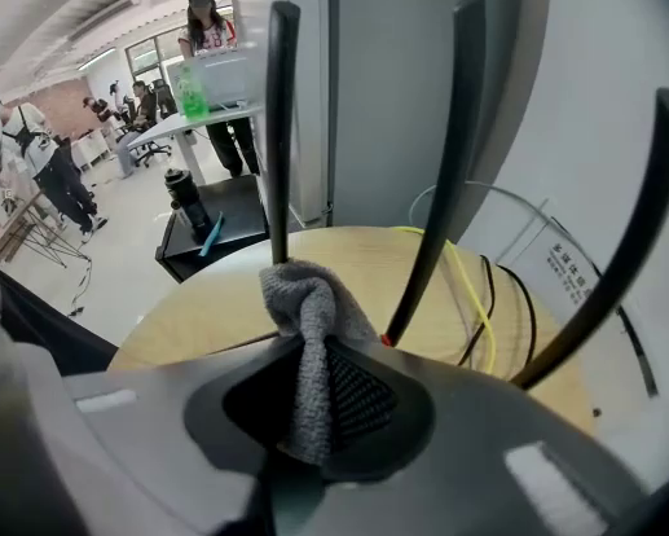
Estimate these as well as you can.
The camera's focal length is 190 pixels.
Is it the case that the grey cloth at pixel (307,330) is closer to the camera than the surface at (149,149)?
Yes

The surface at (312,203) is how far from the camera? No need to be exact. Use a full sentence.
Along the camera's viewing axis, the surface at (312,203) is 30 cm out.

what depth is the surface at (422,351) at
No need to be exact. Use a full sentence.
The surface at (422,351) appears at a camera distance of 18 cm.

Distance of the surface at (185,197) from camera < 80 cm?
Yes

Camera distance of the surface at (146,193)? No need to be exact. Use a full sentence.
In this image, the depth of the surface at (146,193) is roughly 168 cm.

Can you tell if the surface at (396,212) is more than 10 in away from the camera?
Yes

